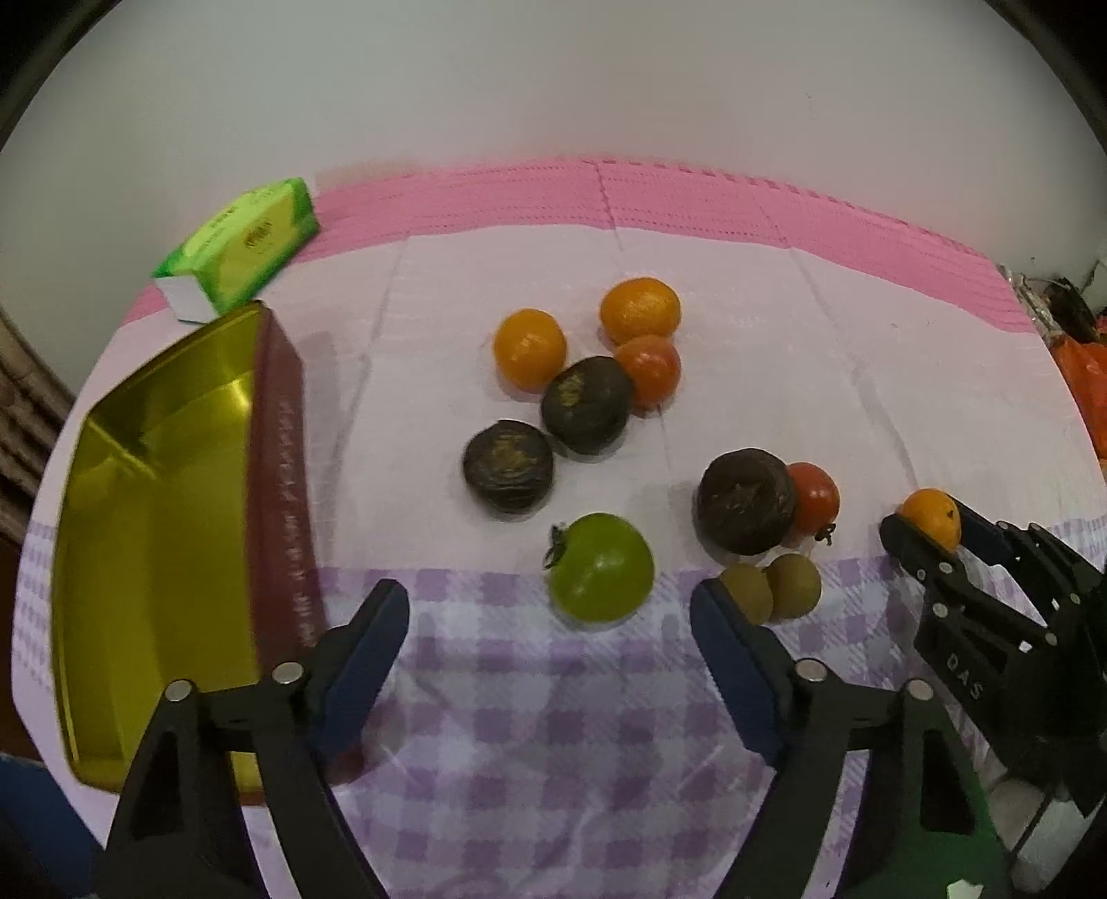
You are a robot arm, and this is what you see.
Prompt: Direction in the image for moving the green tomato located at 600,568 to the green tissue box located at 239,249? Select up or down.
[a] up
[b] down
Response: a

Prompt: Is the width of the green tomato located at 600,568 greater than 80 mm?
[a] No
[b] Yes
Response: a

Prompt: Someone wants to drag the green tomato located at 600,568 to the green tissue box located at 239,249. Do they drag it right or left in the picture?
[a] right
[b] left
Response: b

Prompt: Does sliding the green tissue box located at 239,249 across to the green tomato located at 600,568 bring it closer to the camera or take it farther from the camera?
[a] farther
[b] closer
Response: b

